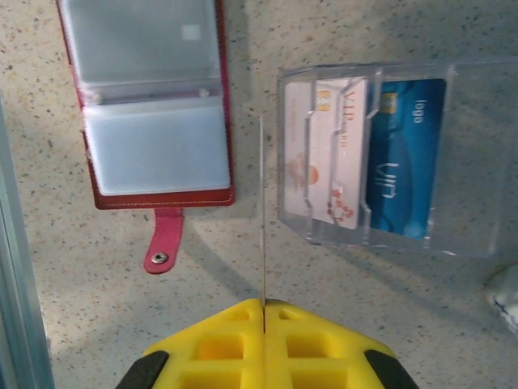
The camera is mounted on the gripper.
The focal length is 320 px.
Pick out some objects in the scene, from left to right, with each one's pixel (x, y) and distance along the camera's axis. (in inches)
red card holder: [145, 85], 8.1 in
white card: [337, 130], 7.2 in
blue card: [405, 134], 6.8 in
clear plastic card box: [417, 156], 6.7 in

